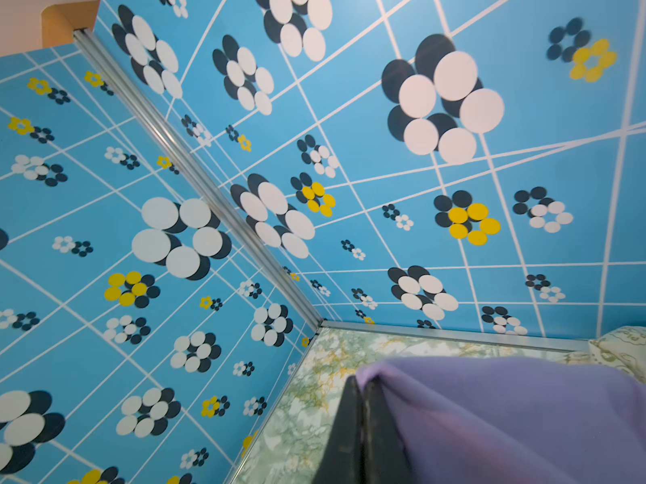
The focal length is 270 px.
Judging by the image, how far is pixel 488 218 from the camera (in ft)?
1.403

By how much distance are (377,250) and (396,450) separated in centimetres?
57.4

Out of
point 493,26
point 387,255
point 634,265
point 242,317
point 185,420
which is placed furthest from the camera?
point 242,317

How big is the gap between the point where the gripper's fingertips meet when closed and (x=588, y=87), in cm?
40.2

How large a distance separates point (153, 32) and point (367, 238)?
0.604 m

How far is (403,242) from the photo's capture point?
0.567 metres

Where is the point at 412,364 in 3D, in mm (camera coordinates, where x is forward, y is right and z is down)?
(111, 39, 48)

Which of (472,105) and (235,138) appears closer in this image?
(472,105)

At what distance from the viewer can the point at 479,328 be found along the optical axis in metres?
0.596

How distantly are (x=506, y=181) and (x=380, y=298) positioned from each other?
0.437 meters

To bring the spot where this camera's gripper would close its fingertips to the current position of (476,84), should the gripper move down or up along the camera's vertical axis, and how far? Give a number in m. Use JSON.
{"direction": "up", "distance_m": 0.244}

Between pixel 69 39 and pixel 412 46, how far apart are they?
76.2cm

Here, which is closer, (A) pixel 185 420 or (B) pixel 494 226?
(B) pixel 494 226

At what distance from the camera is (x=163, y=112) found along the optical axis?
0.738 m

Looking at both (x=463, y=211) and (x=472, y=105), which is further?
(x=463, y=211)

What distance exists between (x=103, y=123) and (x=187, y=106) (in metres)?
0.193

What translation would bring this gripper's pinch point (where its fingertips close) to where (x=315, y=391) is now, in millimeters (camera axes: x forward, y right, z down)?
(649, -26, 329)

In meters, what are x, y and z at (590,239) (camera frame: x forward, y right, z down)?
(0.359, 0.402, -0.003)

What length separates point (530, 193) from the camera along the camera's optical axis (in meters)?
0.369

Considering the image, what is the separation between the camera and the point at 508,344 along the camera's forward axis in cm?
53.8

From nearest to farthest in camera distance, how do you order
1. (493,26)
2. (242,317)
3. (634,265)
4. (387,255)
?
1. (493,26)
2. (634,265)
3. (387,255)
4. (242,317)

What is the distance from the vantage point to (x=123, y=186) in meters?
0.697

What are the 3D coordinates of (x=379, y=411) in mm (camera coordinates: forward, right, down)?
(73, 16, 43)

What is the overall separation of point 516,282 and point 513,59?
14.13 inches

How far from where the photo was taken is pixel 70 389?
0.608m

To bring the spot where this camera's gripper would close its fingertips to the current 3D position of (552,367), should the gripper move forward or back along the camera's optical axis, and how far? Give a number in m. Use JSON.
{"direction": "forward", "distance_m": 0.028}

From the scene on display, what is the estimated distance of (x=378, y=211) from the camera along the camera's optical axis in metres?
0.550
